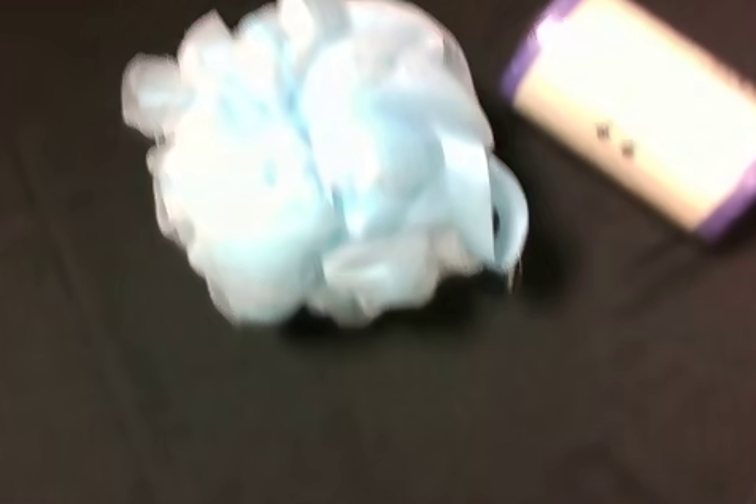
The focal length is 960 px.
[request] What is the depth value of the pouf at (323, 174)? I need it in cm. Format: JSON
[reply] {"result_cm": 36.4}
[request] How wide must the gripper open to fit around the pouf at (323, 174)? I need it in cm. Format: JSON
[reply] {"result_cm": 13.8}
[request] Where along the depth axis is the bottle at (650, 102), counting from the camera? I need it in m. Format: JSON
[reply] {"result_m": 0.401}
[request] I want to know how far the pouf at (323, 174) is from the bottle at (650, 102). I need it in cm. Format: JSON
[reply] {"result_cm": 14.5}
